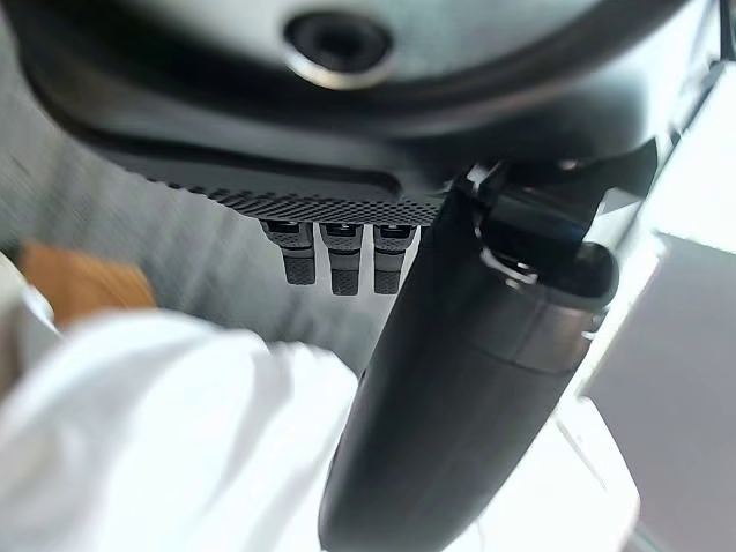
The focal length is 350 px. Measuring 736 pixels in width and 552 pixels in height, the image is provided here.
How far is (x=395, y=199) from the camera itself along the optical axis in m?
0.07

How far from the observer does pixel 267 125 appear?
51mm

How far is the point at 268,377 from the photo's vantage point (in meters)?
0.28

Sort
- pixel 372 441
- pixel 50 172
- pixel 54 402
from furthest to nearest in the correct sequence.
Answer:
pixel 50 172 → pixel 54 402 → pixel 372 441

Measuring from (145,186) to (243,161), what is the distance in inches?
24.80

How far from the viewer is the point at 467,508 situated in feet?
0.23

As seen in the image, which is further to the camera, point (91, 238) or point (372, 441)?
point (91, 238)

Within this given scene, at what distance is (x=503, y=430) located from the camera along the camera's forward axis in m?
0.06

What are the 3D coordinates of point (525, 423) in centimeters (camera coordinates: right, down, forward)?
(2.8, 2.7, 6.1)

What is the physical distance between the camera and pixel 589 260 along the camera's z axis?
59 millimetres

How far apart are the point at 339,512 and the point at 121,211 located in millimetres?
649

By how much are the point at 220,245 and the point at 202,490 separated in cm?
53.3

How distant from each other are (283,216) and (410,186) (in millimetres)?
40

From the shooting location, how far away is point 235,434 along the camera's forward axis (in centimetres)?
23.3

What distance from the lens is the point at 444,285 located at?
0.198ft

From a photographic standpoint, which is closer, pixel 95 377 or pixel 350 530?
pixel 350 530

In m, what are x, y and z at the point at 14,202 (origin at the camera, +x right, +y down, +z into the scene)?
(-0.494, -0.102, 0.511)

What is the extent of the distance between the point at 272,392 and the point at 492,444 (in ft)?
0.79

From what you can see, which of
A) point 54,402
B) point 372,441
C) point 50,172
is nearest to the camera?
point 372,441

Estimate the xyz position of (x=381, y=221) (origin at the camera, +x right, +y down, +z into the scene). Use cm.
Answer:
(0.4, -1.6, 10.1)

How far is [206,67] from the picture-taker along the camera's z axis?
0.147 ft

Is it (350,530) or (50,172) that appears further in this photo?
(50,172)

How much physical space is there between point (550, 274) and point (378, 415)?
0.04 metres
